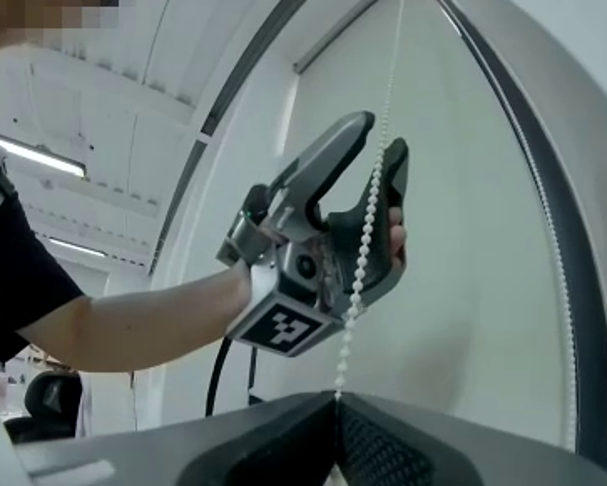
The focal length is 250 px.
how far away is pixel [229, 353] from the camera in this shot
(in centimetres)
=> Roughly 65.0 centimetres from the viewpoint.
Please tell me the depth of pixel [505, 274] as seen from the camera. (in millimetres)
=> Somewhere near 239 millimetres.
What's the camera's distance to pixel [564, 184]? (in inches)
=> Roughly 8.0 inches.
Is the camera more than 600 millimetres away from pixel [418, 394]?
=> No.
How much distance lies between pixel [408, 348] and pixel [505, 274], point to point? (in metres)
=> Close to 0.165 metres.
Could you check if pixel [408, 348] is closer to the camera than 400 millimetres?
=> Yes.
